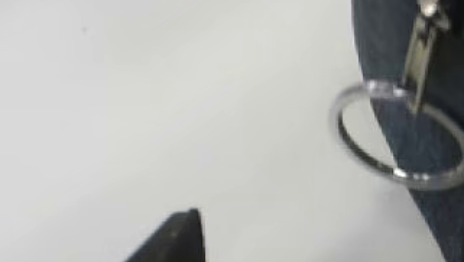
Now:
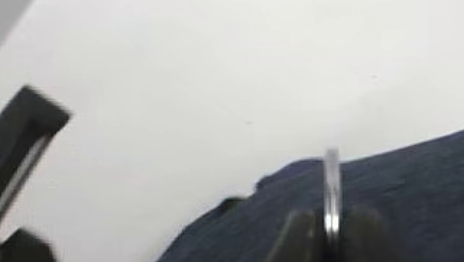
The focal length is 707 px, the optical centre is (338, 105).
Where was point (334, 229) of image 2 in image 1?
on the gripper
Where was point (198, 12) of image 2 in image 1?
out of view
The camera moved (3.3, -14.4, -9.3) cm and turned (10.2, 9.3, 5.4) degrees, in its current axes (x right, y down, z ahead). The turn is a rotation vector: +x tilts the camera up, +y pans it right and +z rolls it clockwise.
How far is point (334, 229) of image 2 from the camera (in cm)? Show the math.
Same point in image 1: it moves with the camera, so can't triangulate
Estimated depth ≈ 10.7 cm
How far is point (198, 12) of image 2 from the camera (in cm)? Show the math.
Same point in image 1: out of view, so can't triangulate
Estimated depth ≈ 55.4 cm
